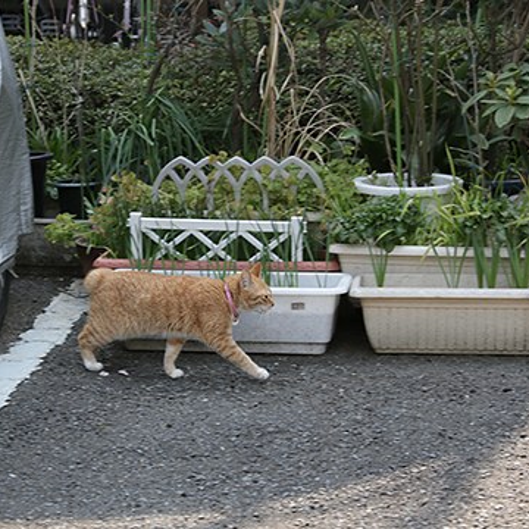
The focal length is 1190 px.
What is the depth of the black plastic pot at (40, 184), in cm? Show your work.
Opposite edges: (43, 152), (35, 217)
Actual span ≈ 35.9 cm
Apparent span = sqrt((43 - 35)^2 + (217 - 152)^2) = 65 px
Distance from the camera = focal length * actual span / apparent span = 1190 * 35.9 / 65 = 657.2 cm
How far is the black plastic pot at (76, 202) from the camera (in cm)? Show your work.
Opposite edges: (55, 185), (97, 185)
Actual span ≈ 22.9 cm
Apparent span = 97 - 55 = 42 px
Distance from the camera = focal length * actual span / apparent span = 1190 * 22.9 / 42 = 648.8 cm
